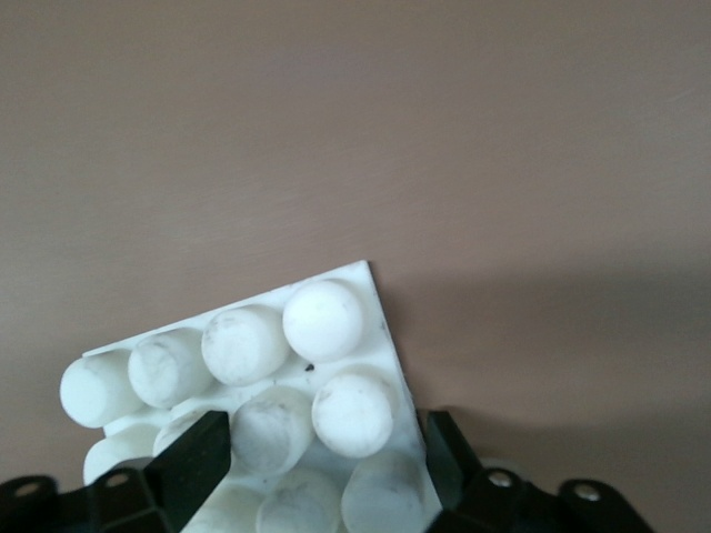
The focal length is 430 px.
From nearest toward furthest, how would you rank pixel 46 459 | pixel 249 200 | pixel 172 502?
pixel 172 502, pixel 249 200, pixel 46 459

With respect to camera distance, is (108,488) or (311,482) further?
(311,482)

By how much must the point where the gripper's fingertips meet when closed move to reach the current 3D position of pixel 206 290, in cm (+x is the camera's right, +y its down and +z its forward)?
(-5.0, -5.1, 0.7)

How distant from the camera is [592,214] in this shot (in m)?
0.14

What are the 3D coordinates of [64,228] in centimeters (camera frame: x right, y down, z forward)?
(-12.8, -1.7, 18.6)

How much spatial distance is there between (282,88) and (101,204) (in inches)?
3.64

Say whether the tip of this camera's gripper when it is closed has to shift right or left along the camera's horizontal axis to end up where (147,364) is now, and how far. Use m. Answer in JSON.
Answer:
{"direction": "left", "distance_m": 0.061}

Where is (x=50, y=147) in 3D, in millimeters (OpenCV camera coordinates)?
(-135, -53, 187)

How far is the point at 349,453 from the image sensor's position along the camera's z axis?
0.14 m

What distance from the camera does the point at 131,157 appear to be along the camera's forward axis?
0.582 feet

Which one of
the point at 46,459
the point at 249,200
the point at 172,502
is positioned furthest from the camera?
the point at 46,459

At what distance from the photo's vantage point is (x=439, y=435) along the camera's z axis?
131 millimetres

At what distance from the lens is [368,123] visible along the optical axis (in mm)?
155

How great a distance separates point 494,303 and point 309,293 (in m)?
0.06

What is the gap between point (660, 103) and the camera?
13.4 centimetres

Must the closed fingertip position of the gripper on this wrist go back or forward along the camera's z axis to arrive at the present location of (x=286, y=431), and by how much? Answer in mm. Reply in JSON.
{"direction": "back", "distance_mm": 23}

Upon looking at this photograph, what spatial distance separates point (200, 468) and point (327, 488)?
4.6cm

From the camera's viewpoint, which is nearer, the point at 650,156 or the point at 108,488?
the point at 108,488

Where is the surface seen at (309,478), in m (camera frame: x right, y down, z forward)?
(-0.017, 0.074, 0.151)

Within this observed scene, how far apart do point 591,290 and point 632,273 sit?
0.01 meters

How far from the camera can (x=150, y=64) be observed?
0.17m

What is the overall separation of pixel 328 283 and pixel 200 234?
65 millimetres

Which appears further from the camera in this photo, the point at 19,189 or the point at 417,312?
the point at 19,189

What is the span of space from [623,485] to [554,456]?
2.2cm

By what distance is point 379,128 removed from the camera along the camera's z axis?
6.06 inches

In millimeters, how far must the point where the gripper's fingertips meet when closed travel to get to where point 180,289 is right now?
80

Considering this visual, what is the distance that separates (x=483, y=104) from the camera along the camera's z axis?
0.15 meters
